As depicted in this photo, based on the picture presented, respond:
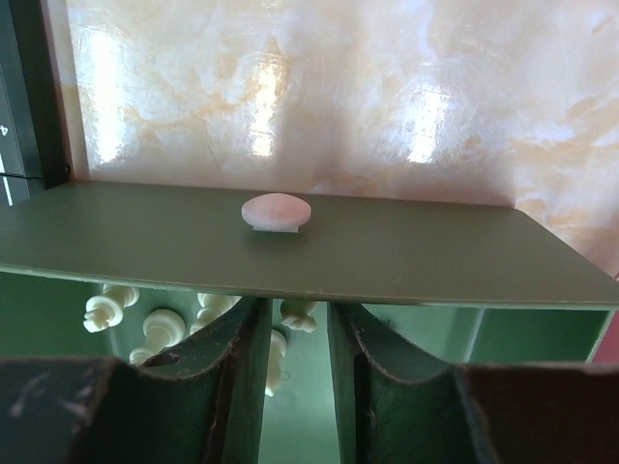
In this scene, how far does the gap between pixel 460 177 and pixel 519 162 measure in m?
0.022

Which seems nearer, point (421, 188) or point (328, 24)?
point (328, 24)

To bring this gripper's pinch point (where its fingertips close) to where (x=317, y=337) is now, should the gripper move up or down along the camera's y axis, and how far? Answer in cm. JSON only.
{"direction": "down", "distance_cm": 2.9}

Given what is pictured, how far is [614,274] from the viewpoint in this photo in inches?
6.27

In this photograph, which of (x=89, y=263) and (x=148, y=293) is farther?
(x=148, y=293)

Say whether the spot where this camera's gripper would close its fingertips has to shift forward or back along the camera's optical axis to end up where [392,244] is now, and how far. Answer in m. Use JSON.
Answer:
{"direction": "back", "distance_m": 0.033}

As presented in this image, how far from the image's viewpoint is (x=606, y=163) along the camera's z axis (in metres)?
0.140

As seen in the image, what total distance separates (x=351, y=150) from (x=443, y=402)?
117 millimetres

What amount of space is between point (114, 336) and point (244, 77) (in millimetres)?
139

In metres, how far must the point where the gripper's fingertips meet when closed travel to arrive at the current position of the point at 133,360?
0.076

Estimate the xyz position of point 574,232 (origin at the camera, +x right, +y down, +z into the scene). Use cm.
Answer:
(10.8, -0.1, 15.2)

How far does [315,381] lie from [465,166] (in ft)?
0.408

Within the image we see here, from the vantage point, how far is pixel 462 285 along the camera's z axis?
0.096 metres

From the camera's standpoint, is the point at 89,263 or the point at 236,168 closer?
the point at 89,263

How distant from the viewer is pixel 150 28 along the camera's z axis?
0.427 feet

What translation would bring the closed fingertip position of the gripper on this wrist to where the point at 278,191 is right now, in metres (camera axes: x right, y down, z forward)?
(-0.009, -0.038, 0.003)

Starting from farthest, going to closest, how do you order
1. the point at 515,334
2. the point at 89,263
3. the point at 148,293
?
the point at 148,293, the point at 515,334, the point at 89,263

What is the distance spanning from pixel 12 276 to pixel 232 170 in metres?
0.084

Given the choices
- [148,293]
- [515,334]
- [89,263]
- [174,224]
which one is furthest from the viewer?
[148,293]

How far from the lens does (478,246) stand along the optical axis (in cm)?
11.6

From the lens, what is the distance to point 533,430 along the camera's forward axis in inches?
1.20

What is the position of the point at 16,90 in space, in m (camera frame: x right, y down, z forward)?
(-0.100, -0.049, 0.128)

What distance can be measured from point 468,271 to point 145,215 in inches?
4.04

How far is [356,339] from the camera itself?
86 mm

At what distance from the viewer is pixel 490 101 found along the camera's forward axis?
134 millimetres

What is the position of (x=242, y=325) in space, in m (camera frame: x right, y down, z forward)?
(-0.017, 0.022, 0.094)

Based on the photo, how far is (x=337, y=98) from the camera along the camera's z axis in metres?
0.136
